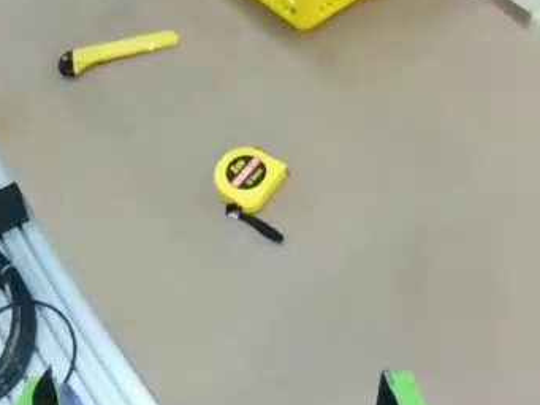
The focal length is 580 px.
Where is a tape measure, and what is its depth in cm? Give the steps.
Position in the image: (249, 176)
Edge pixels: (247, 224), (252, 147)
Span in pixels = √((252 − 247)² + (224 − 147)²) = 77 px
Physical span ≈ 7.7 cm
Distance from the camera = focal length × physical span ÷ span in pixels = 580 × 7.7 ÷ 77 = 58.0 cm
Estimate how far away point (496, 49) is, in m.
0.60
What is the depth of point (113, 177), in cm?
58.4
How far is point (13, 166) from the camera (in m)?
0.61
